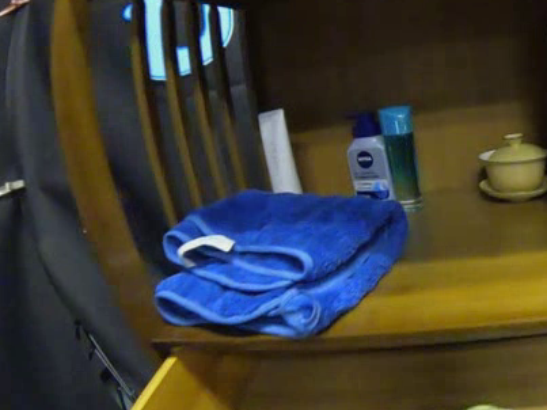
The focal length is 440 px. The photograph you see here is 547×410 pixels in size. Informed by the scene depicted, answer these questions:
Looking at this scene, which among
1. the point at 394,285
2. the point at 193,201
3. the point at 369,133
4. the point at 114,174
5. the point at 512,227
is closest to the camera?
the point at 394,285

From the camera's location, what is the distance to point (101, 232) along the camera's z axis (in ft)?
1.145

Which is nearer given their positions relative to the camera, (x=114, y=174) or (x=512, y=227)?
(x=512, y=227)

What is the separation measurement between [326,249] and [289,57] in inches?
15.49

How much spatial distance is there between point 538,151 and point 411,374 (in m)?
0.313

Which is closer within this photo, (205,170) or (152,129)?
(152,129)

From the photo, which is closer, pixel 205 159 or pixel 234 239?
pixel 234 239

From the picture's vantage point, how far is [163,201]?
0.432 m

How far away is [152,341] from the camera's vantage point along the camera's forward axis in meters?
0.367

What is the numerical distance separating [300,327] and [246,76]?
0.435m

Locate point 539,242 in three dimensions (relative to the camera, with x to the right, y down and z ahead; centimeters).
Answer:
(22.8, 3.2, 33.3)

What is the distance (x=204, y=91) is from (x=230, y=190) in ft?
0.452

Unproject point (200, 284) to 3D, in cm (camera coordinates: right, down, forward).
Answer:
(-6.3, 6.9, 35.9)

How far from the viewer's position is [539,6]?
44.5 cm

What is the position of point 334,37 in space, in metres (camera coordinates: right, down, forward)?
(0.057, -0.263, 0.573)

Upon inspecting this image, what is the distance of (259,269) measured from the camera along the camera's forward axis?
345mm

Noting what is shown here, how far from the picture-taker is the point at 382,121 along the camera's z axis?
49.7 centimetres

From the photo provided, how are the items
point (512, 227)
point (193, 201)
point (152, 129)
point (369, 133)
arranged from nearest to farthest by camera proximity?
point (512, 227)
point (152, 129)
point (193, 201)
point (369, 133)

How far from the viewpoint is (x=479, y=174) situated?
1.780 feet

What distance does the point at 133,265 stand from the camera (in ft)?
1.226

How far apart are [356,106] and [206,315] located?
1.264 ft

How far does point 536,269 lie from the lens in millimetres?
290

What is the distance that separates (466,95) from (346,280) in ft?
1.149
